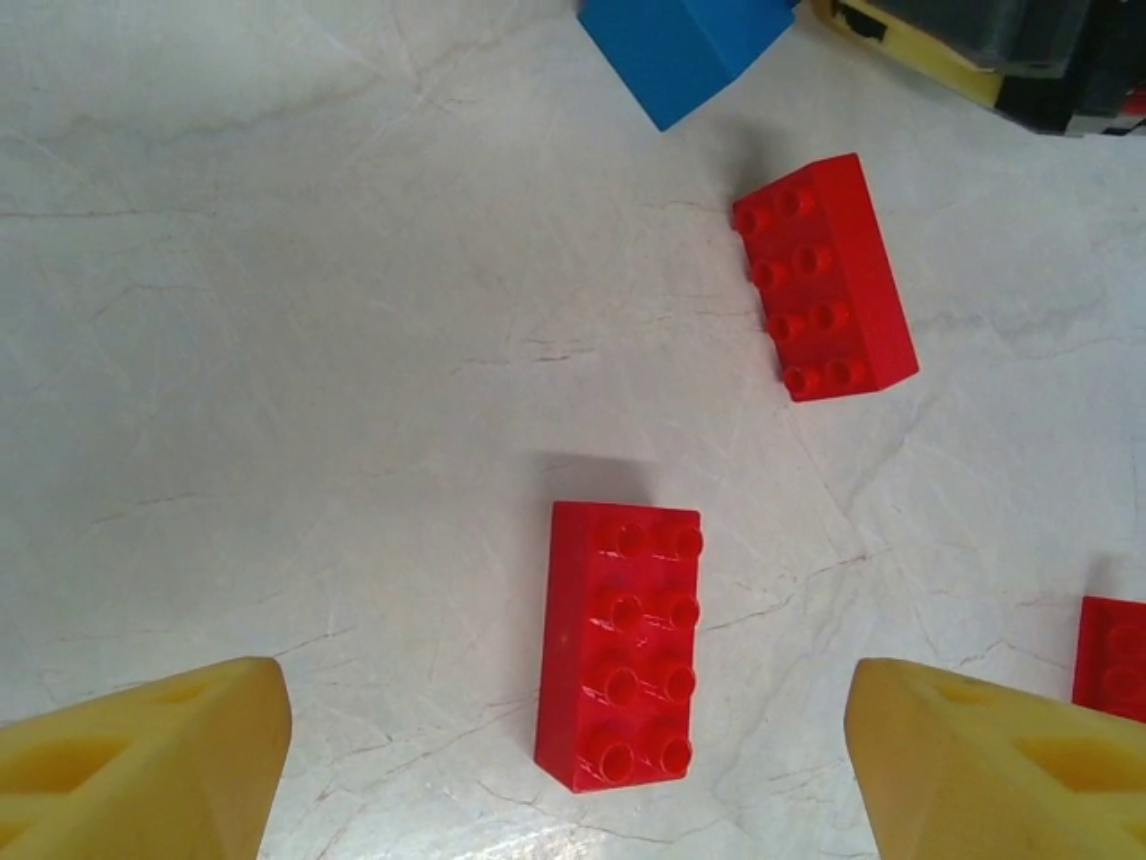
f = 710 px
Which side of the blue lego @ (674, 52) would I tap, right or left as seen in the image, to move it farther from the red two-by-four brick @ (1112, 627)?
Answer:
Right.
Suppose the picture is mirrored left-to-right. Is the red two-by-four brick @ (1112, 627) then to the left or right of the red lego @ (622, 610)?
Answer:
Left.
